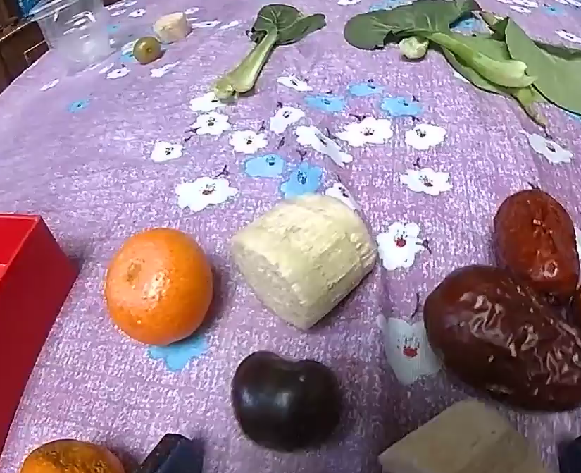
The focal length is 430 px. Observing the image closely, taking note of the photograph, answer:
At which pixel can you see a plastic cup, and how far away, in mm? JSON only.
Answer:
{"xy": [74, 21], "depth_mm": 333}

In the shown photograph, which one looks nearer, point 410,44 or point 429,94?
point 429,94

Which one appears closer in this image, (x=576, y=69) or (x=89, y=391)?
(x=89, y=391)

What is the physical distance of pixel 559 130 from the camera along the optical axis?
0.19 m

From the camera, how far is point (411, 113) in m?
0.20

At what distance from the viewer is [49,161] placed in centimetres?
24.7

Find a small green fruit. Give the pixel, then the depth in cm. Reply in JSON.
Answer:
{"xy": [146, 49], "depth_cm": 31.8}

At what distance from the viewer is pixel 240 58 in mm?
288

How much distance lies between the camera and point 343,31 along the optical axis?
0.30 meters

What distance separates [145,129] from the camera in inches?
9.51

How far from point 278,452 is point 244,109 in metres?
0.18

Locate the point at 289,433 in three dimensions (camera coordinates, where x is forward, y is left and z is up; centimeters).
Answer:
(9.8, 0.2, -4.7)

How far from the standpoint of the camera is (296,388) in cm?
9.9

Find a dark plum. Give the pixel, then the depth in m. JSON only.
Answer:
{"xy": [285, 399], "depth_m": 0.098}

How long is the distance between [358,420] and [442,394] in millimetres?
25

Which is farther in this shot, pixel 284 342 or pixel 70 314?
pixel 70 314

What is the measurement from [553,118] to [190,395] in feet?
0.71

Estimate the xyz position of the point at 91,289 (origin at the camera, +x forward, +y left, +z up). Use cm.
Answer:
(16.4, 8.2, -1.8)

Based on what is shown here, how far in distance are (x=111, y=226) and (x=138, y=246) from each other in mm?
68

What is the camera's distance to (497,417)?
0.08m
